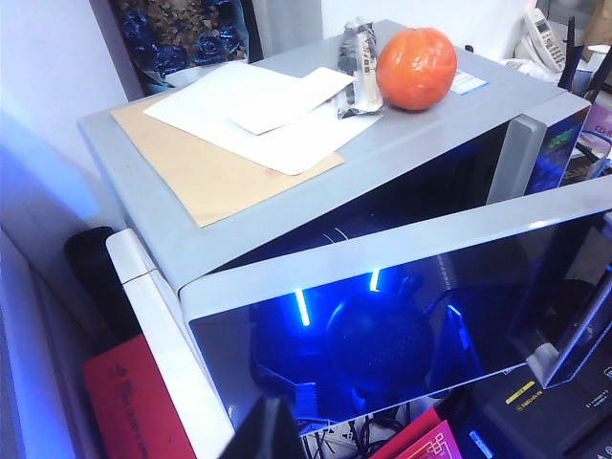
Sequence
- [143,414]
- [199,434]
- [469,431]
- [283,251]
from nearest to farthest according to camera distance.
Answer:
[283,251] < [199,434] < [143,414] < [469,431]

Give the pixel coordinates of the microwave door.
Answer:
(402, 315)

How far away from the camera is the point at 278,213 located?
346 mm

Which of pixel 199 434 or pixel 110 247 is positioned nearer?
pixel 199 434

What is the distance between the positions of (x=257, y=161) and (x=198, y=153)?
6.0 cm

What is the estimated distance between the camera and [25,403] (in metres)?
0.497

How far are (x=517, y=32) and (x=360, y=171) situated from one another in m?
0.887

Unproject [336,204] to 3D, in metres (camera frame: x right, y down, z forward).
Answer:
(0.018, -0.021, 0.351)

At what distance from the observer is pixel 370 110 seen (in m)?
0.437

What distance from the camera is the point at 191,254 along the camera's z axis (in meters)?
0.319

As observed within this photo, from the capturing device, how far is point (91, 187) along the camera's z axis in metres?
0.866

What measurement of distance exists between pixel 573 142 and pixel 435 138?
0.593ft

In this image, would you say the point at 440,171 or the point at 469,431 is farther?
the point at 469,431

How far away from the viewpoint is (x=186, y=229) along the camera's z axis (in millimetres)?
338

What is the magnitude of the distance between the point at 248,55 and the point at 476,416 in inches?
28.40

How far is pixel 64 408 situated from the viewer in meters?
0.620

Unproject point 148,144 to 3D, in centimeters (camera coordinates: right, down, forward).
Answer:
(-16.0, -8.3, 42.2)

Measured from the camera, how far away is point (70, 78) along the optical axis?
2.420 feet
